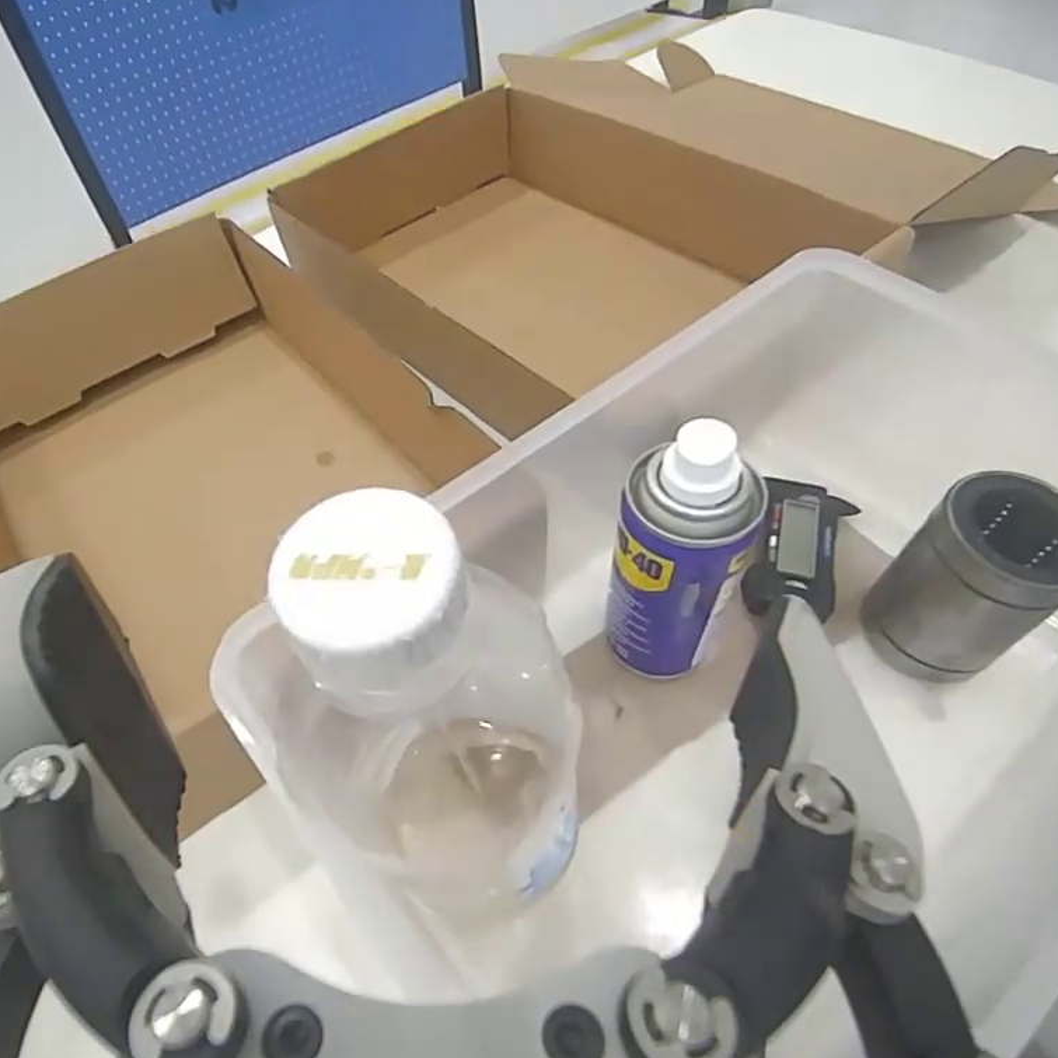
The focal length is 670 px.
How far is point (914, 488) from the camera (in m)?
0.311
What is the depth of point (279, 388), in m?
0.415
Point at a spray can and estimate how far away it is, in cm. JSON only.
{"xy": [691, 502], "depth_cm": 19.9}
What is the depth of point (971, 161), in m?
0.421
